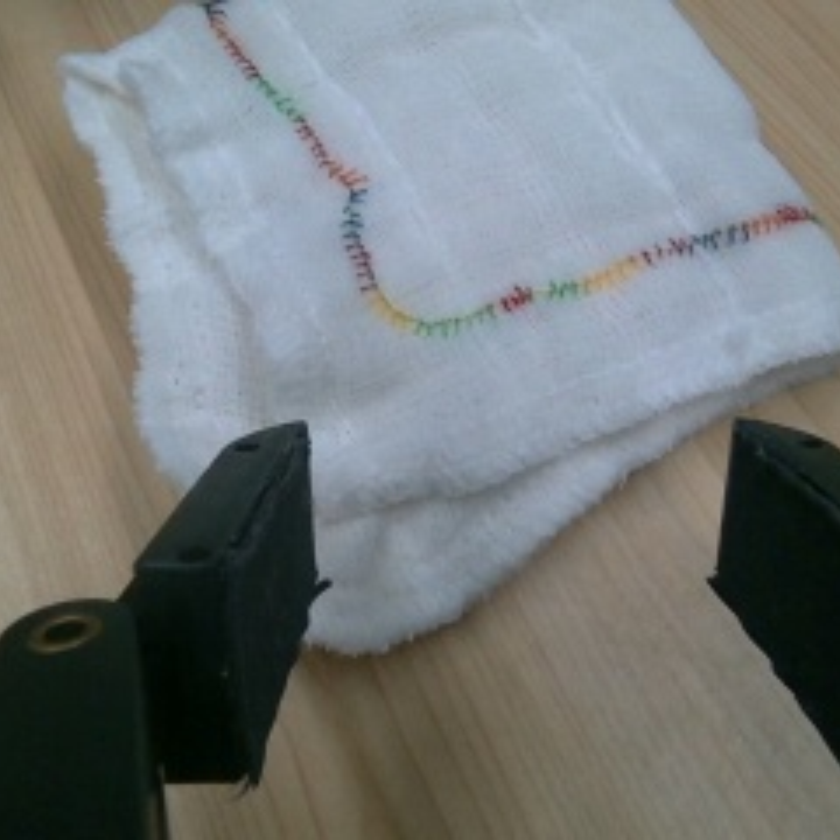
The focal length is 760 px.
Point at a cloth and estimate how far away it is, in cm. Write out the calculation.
Location: (477, 253)
Edges: (137, 412), (717, 64)
Apparent span = √((717 - 137)² + (412 - 64)²) = 676 px
Physical span ≈ 14.2 cm
Distance = focal length × physical span / apparent span = 760 × 14.2 / 676 = 16.0 cm
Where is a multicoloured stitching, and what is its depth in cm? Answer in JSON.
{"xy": [736, 236], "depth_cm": 15.6}
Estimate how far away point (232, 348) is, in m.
0.144
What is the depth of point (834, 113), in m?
0.224
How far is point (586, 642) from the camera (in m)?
0.144
